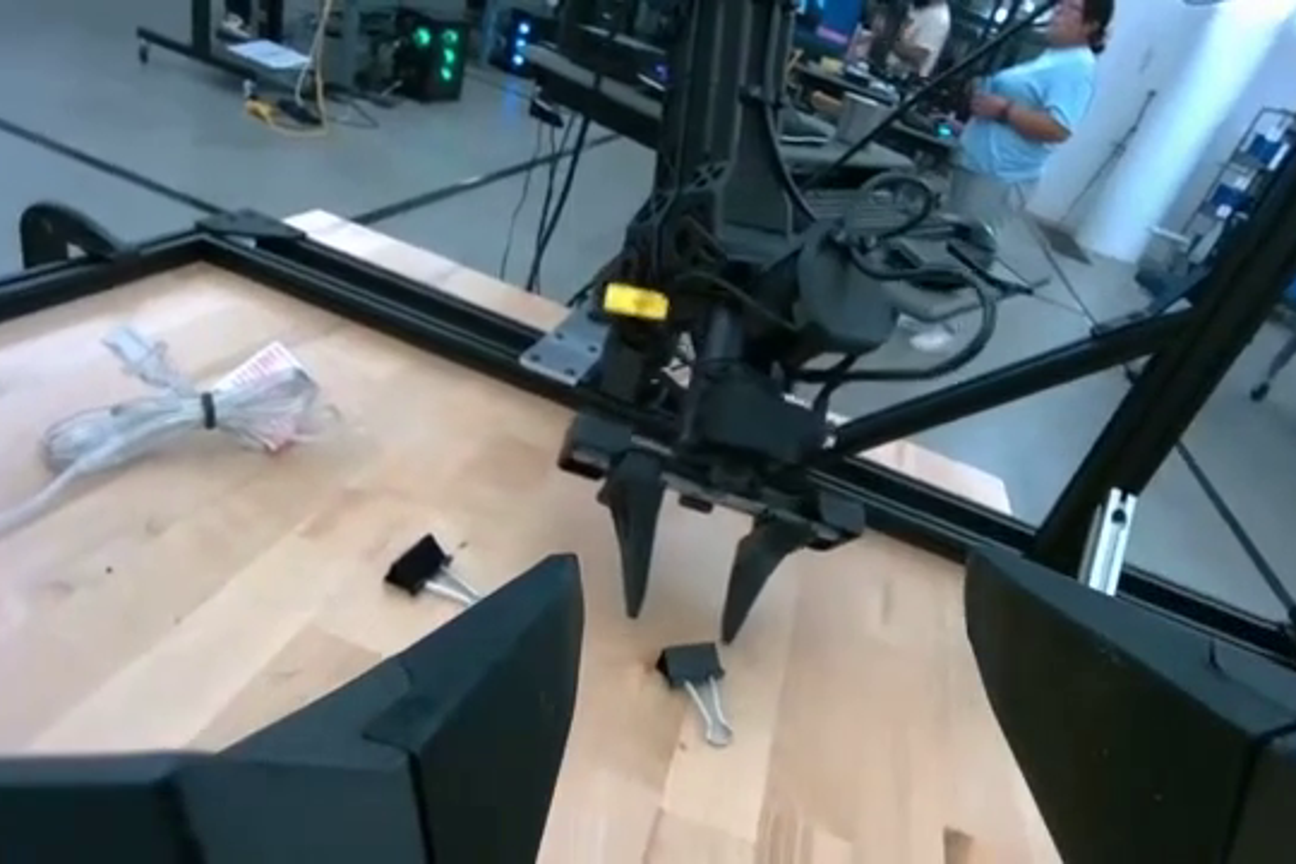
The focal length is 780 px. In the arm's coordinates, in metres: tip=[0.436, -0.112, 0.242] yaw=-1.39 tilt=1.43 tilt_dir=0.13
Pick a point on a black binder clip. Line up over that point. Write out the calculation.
Black binder clip: pixel (692, 670)
Spot straight below the gripper: below the image
Error right in the image: about 0.069 m
Error up in the image: about 0.218 m
Image right, in the arm's axes = (cos(yaw), sin(yaw)) = (cos(-1.39), sin(-1.39)) = (0.180, -0.984)
Image up, in the arm's axes = (-sin(yaw), cos(yaw)) = (0.984, 0.180)
Move = error right * image right + error up * image up = 0.069 * (0.180, -0.984) + 0.218 * (0.984, 0.180) = (0.227, -0.029) m
Goal = tip + move = (0.436, -0.112) + (0.227, -0.029) = (0.663, -0.141) m
Distance to move = sqrt(0.227^2 + (-0.029)^2) = 0.229 m
Lined up already (within 0.02 m)? 0.229 >= 0.02, so no
